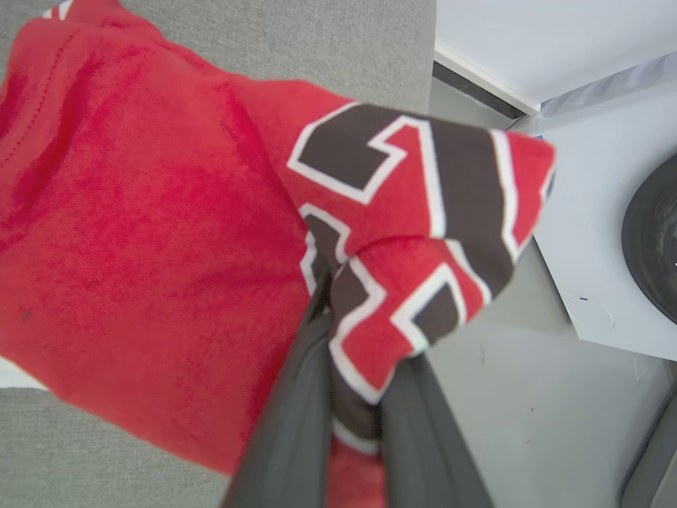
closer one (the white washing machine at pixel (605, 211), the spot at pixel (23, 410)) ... spot at pixel (23, 410)
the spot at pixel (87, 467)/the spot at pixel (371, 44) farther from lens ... spot at pixel (371, 44)
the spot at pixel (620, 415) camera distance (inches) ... 37.0
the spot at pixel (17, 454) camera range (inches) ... 5.9
